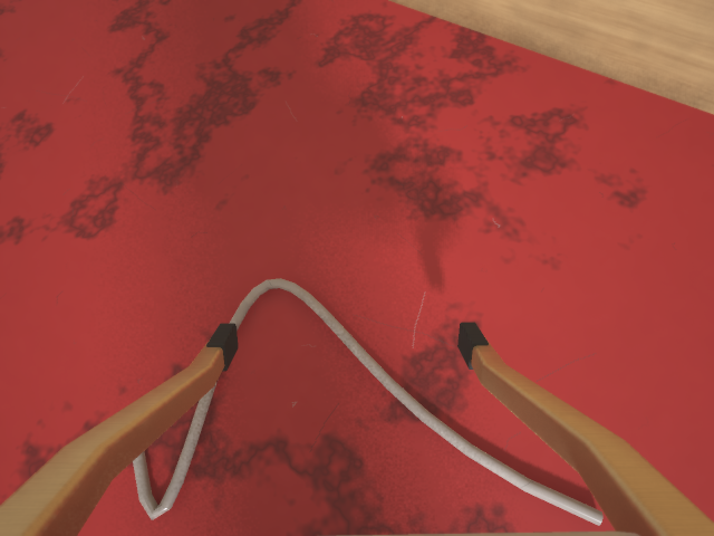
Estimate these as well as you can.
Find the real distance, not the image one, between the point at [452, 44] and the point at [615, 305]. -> 204 mm.
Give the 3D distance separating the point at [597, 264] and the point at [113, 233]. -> 275 mm.
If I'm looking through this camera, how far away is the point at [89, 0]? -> 362 mm.
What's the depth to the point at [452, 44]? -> 283 mm.
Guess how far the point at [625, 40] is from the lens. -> 454 mm.
